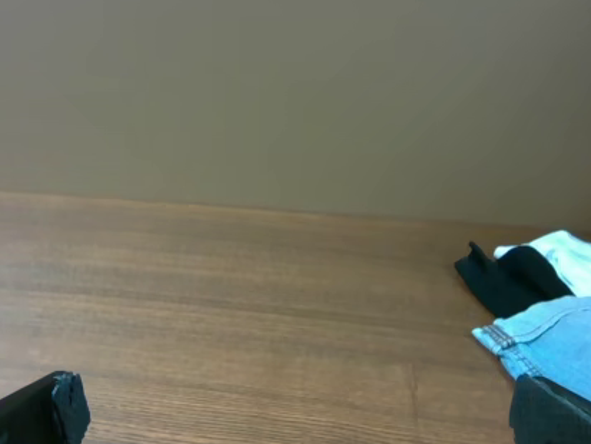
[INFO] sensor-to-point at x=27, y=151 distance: 633 millimeters.
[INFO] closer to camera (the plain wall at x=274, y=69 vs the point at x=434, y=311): The point at x=434, y=311.
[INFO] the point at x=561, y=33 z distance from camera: 514 millimeters.
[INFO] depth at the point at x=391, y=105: 565 millimeters.
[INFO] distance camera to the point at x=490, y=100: 553 millimeters.
